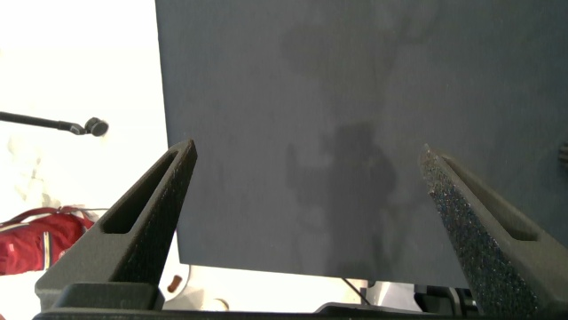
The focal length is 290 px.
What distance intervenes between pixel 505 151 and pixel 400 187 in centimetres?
11.8

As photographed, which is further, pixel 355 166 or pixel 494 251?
pixel 355 166

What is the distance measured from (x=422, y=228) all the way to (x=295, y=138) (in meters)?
0.192

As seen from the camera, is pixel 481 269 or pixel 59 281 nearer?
pixel 59 281

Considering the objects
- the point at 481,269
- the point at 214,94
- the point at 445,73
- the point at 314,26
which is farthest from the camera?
the point at 214,94

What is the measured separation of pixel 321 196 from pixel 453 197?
279mm

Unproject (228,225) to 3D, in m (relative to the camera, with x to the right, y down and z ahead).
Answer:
(-0.079, 0.093, 0.409)

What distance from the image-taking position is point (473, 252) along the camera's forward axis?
88mm

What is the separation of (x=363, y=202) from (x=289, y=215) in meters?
0.098

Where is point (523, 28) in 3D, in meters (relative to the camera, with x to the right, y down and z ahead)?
(0.253, -0.138, 0.301)

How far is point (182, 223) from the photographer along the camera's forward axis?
0.425 meters

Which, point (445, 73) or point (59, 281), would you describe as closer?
point (59, 281)

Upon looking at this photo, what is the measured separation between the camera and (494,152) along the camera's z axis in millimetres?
323

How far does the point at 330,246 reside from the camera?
381 mm

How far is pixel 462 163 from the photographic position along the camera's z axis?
332 mm

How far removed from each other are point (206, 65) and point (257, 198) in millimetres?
192

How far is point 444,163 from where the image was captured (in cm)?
10.7

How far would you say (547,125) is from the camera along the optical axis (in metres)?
0.308

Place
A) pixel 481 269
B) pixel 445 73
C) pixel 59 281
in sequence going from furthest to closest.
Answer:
pixel 445 73, pixel 481 269, pixel 59 281

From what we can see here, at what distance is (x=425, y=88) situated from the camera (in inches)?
12.97

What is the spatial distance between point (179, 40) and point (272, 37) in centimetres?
13.0

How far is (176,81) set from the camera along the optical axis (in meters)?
0.397

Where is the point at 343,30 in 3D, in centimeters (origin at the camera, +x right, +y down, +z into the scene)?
(7.1, -15.3, 34.0)
